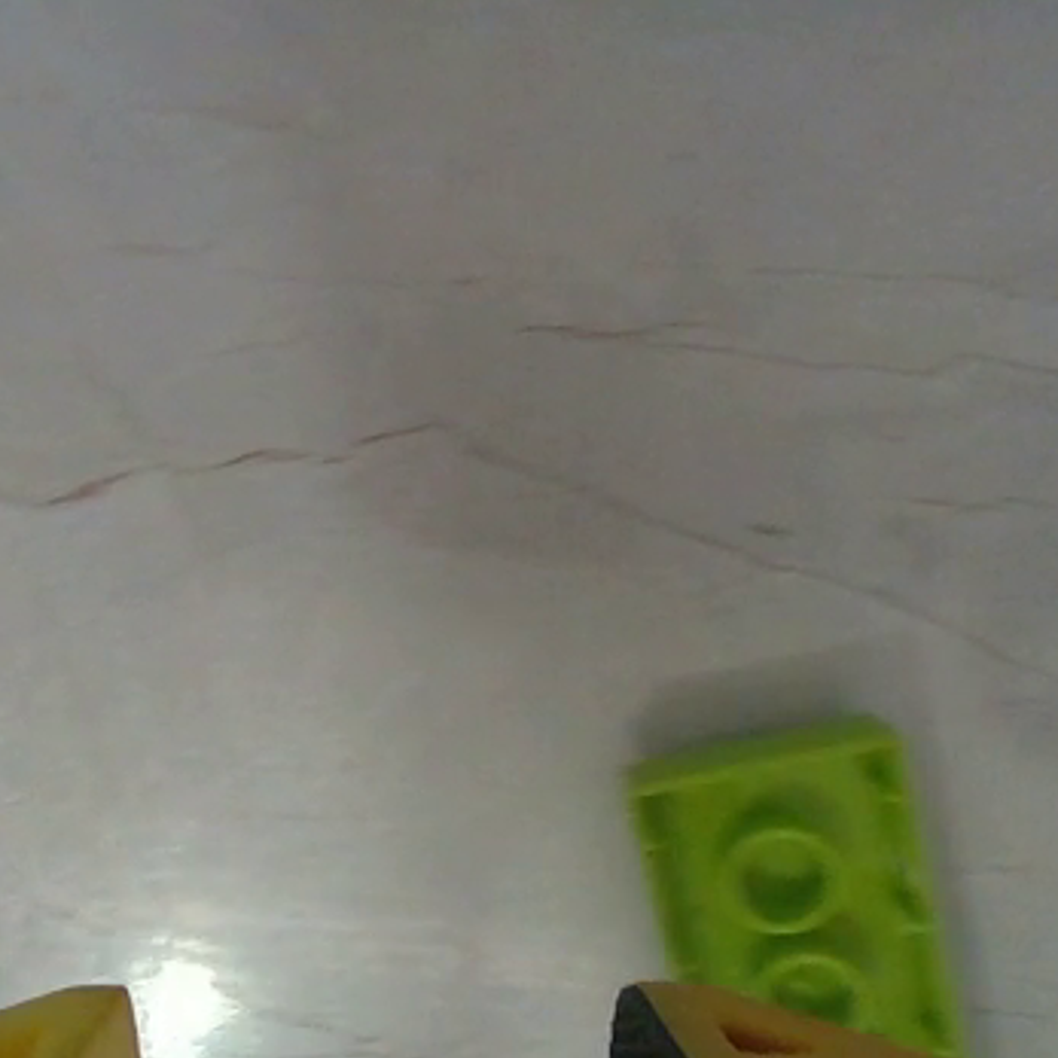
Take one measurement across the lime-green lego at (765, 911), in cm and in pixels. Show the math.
Physical size ≈ 3.2 cm
Edges: (658, 933), (934, 879)
Size in the image = sqrt((934 - 658)^2 + (933 - 879)^2) = 281 px
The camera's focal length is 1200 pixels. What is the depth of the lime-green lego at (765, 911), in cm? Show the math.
Depth = focal length * physical size / size in the image = 1200 * 3.2 / 281 = 13.7 cm
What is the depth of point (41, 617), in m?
0.16
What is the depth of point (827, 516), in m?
0.14
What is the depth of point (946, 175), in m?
0.14
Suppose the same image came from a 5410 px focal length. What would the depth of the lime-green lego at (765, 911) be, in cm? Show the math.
Depth = focal length * physical size / size in the image = 5410 * 3.2 / 281 = 61.6 cm
